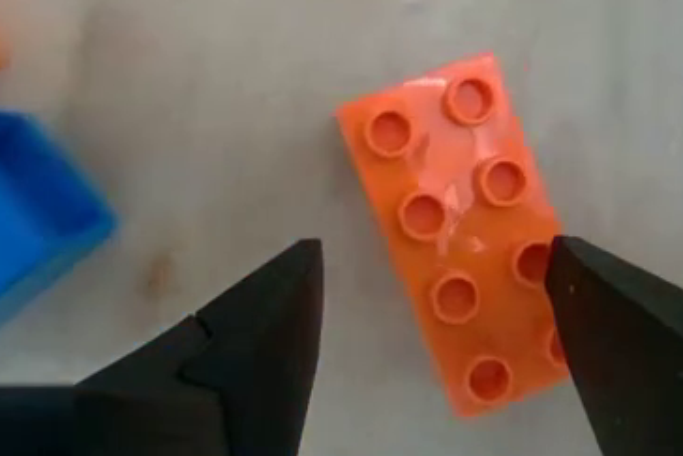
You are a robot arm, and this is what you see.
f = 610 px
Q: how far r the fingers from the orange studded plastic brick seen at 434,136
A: 23 mm
